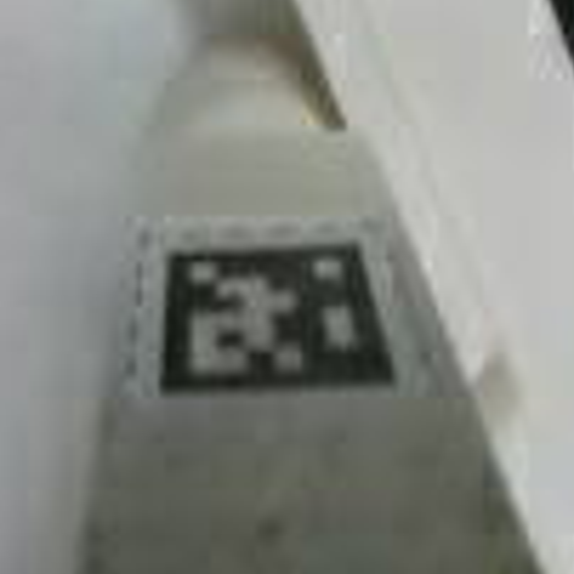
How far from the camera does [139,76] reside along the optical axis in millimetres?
145

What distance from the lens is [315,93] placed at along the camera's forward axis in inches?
5.44

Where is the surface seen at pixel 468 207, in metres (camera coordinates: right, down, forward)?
(0.025, -0.006, 0.127)

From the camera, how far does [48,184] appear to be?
0.479 feet

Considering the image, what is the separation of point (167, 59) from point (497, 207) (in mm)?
54

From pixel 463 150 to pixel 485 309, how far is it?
1.4cm

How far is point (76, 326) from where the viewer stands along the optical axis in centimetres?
15.1

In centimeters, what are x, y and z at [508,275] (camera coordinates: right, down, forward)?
(3.1, -0.1, 12.9)

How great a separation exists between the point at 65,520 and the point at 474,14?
0.085 metres

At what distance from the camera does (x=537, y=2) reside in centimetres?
12.3

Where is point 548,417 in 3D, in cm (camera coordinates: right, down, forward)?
(3.7, 1.0, 13.4)

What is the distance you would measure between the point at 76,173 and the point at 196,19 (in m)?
0.025

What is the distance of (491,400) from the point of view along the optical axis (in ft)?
0.434

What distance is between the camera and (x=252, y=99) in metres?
0.128

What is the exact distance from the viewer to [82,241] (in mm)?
148

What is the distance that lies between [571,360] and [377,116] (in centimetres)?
3.5

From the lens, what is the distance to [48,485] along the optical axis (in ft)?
0.509
